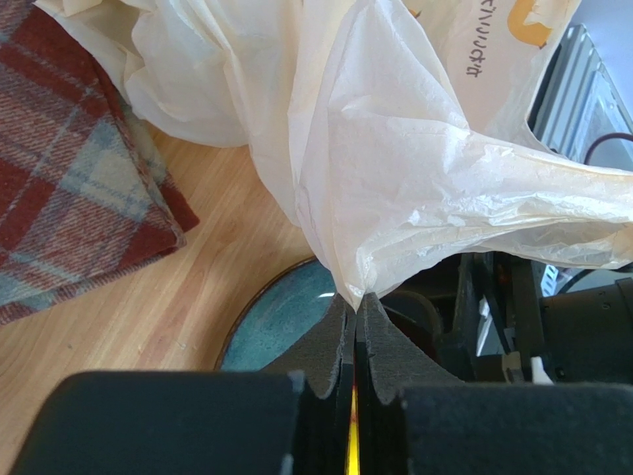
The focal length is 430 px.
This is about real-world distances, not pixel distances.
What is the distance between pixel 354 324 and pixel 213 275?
0.21 m

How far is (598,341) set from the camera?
0.16 meters

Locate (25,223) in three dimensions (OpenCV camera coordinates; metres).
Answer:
(-0.141, -0.007, 0.221)

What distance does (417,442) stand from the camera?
0.03 metres

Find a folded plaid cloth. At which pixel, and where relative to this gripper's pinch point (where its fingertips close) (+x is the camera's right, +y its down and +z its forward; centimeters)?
[29, 169], offset (-15.4, -5.4, 7.5)

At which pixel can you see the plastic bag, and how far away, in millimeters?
[426,169], 125 millimeters

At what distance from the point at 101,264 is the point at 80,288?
0.01m

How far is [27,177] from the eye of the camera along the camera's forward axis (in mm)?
223

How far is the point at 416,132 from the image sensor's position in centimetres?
12.3

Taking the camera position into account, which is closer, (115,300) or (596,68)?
(115,300)

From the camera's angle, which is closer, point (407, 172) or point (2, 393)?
point (407, 172)

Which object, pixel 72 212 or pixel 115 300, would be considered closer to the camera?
pixel 72 212

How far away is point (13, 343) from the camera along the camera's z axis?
247mm

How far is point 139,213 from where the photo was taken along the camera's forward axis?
0.780ft

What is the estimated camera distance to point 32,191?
0.733ft

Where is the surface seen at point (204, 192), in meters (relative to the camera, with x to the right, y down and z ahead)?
(-0.075, -0.030, 0.302)

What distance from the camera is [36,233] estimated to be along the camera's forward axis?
0.729 ft

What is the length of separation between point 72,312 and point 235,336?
94 millimetres

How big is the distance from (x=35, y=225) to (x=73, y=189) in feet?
0.08
